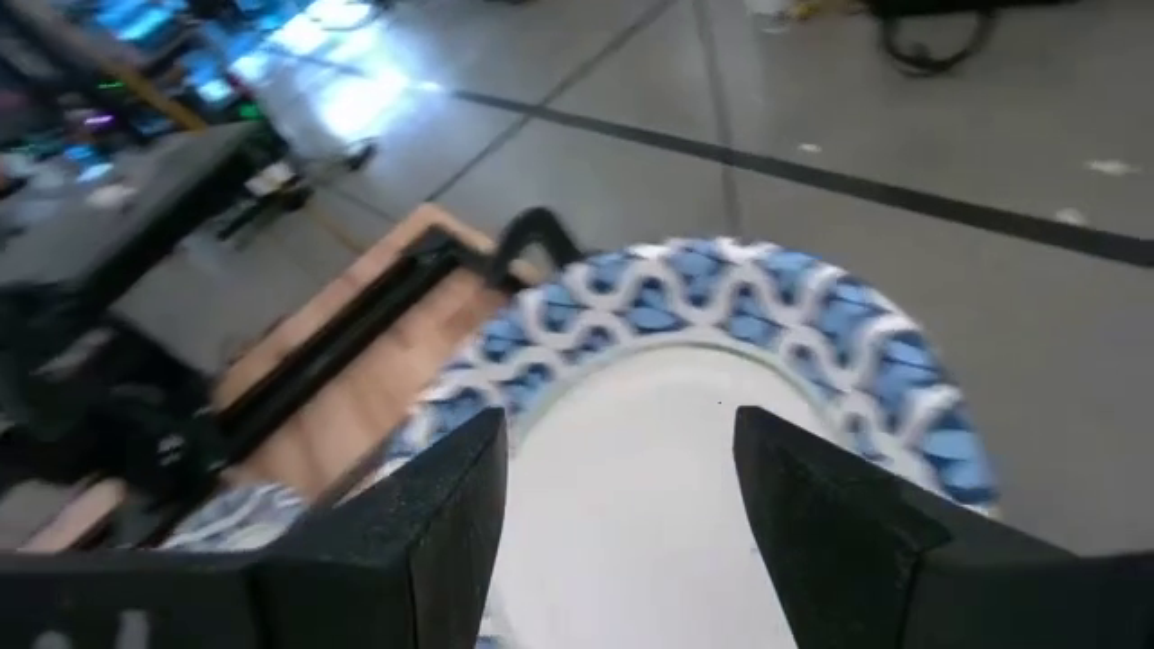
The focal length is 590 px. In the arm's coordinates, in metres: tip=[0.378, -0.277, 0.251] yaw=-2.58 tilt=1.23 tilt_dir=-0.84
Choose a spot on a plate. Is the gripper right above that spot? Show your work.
Plate: pixel (722, 386)
Going straight down, the gripper lands at: (755, 619)
Gap right in the image ≈ 0.007 m (as if seen from straight overhead; perspective puts the point's pixel left of the landing spot)
Gap up in the image ≈ 0.076 m
Image right, in the arm's axes = (cos(yaw), sin(yaw)) = (cos(-2.58), sin(-2.58)) = (-0.846, -0.533)
Image up, in the arm's axes = (-sin(yaw), cos(yaw)) = (0.533, -0.846)
Move = gap right × image right + gap up × image up = 0.007 × (-0.846, -0.533) + 0.076 × (0.533, -0.846) = (0.035, -0.068) m
Goal = tip + move = (0.378, -0.277) + (0.035, -0.068) = (0.413, -0.345) m
Distance to move = √(0.035² + (-0.068)²) = 0.076 m
Lined up (within 0.02 m)? 0.076 ≥ 0.02, so no
